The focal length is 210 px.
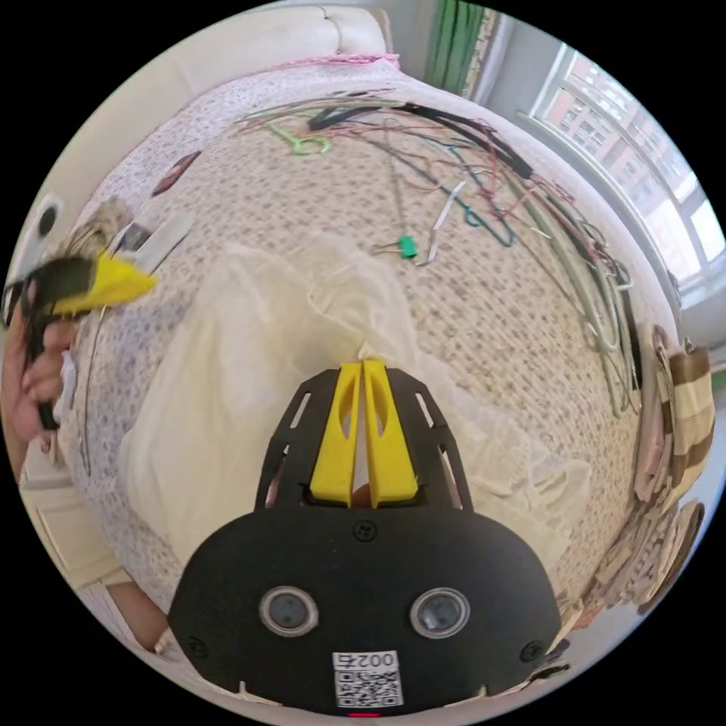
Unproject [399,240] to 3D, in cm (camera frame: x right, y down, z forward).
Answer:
(4.3, -16.0, 23.8)

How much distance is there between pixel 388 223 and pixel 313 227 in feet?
0.328

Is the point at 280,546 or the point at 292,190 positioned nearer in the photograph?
the point at 280,546

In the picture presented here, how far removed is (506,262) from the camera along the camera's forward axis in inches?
9.65

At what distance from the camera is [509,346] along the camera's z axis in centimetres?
22.5

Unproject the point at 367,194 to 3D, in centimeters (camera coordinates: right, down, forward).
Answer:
(0.2, -25.4, 25.2)

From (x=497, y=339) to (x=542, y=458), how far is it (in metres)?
0.164

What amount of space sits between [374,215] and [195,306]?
0.888 feet

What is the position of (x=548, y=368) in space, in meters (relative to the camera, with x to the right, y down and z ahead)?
(0.244, 0.002, 0.220)

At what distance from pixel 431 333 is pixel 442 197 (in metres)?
0.238

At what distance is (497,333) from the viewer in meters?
0.227

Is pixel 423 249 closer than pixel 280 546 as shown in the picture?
No

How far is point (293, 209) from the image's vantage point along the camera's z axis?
0.806 feet

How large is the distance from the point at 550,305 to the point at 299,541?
1.237 feet

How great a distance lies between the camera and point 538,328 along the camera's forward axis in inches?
9.05

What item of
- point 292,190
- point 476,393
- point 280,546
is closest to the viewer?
point 280,546

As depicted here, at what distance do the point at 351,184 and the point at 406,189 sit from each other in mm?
86

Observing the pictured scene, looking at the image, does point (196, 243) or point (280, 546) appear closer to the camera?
point (280, 546)

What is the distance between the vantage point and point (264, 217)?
0.798 feet

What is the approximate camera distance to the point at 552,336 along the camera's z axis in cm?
22.9

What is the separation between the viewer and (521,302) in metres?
0.235

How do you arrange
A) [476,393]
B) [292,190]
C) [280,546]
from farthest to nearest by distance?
[292,190] > [476,393] > [280,546]

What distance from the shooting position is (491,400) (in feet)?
0.698
